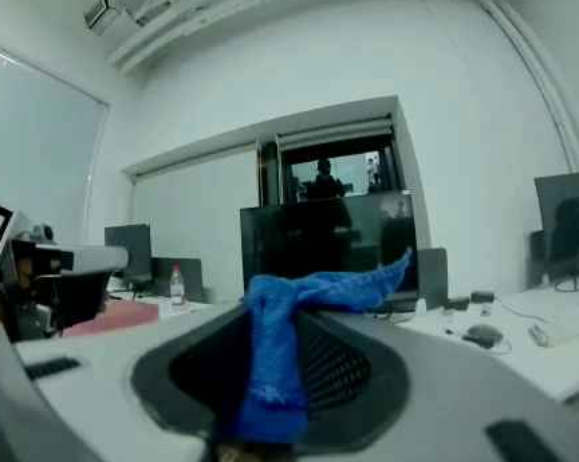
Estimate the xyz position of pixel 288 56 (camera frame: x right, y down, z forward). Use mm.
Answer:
(10, -1106, 1020)

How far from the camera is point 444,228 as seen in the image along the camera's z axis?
30.65 inches

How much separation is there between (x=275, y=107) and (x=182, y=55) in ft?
4.402

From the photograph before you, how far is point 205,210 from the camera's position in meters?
1.283

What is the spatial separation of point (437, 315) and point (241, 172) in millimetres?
1245

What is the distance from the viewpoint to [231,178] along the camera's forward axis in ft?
4.079

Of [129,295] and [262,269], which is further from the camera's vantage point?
[129,295]

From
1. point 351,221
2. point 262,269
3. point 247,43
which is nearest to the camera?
point 351,221

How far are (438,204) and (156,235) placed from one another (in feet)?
5.918

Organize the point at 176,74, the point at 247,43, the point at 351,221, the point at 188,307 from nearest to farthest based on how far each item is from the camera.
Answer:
1. the point at 351,221
2. the point at 188,307
3. the point at 247,43
4. the point at 176,74

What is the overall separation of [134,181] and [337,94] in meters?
1.810

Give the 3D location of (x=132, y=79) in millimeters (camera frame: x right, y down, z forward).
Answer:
(-1578, -1480, 1352)

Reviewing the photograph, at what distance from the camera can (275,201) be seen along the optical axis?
4.077 feet

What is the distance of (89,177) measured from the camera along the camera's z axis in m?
1.149

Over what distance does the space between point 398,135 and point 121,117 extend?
2257 mm

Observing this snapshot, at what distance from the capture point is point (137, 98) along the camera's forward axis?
1.452m

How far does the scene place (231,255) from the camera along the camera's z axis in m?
1.220

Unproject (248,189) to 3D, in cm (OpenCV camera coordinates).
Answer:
(-25.1, -25.3, 120.7)

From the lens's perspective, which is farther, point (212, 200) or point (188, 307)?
point (212, 200)

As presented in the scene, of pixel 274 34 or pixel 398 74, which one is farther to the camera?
pixel 274 34

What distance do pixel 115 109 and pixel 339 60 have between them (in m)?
1.922

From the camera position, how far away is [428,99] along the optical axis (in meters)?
0.798

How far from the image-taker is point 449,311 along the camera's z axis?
667 millimetres
